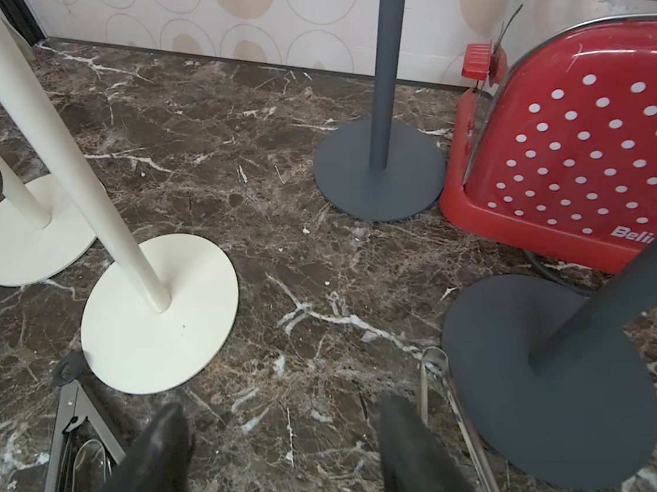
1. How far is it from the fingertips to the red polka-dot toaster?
10.3 inches.
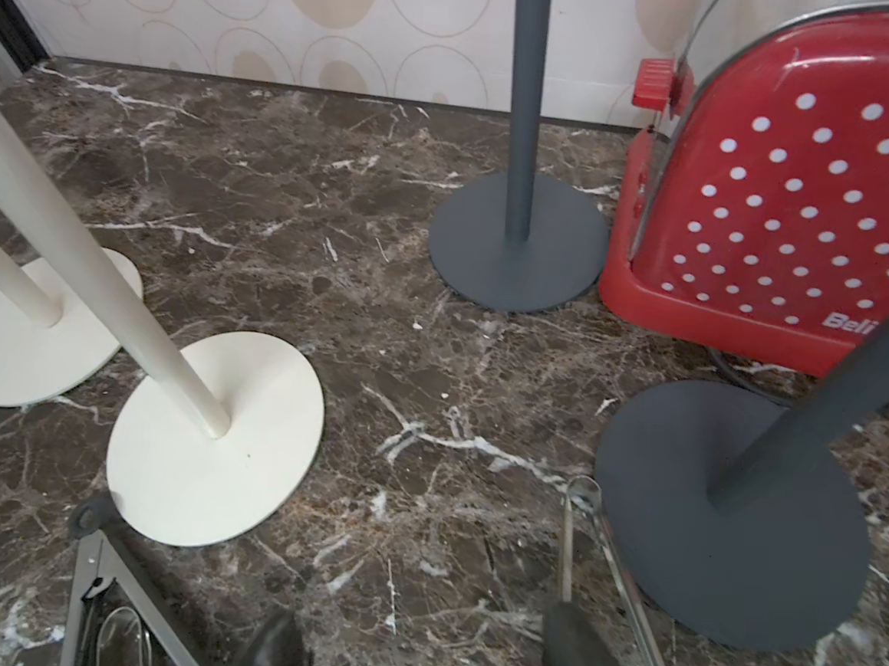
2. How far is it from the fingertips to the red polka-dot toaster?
9.9 inches.
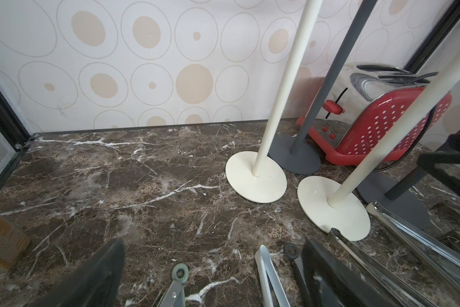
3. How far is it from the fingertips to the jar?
12.0 inches.
